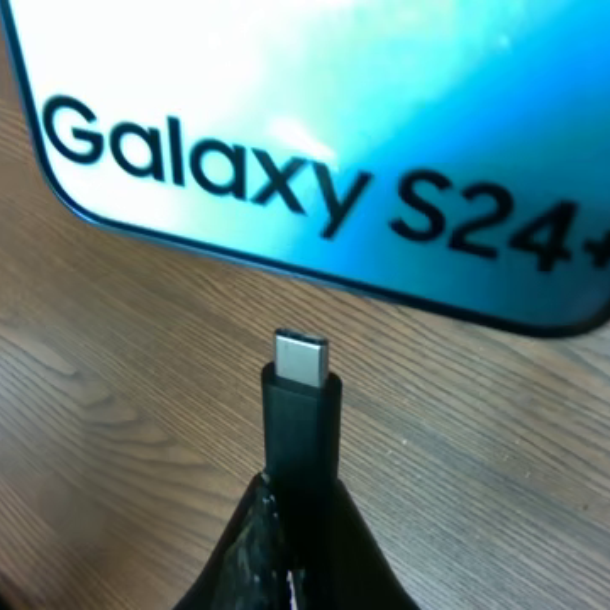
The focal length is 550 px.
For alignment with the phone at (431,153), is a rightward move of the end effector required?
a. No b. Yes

b

